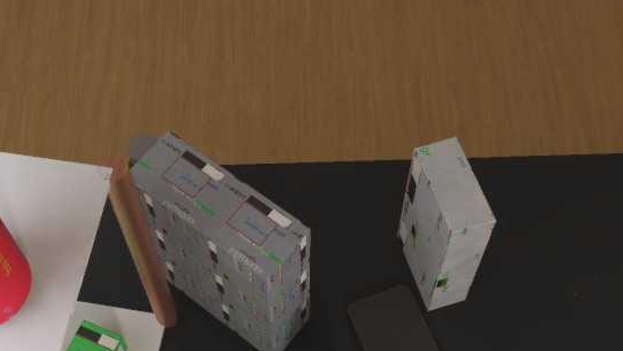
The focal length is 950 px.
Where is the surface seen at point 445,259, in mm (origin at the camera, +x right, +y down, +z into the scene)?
(118, 74, 847)

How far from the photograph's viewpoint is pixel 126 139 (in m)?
1.792

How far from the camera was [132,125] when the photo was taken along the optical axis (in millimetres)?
1807

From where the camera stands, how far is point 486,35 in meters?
1.910

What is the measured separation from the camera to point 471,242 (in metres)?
0.831

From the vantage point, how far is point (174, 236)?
32.70 inches

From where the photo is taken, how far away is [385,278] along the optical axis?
3.197 feet

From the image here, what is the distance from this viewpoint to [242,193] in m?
0.785

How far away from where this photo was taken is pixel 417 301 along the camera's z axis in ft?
3.133

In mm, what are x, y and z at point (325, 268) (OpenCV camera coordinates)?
(14, 96, 979)

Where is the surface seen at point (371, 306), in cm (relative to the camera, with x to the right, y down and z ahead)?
(6.0, 13.0, 95.1)

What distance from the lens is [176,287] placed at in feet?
3.175
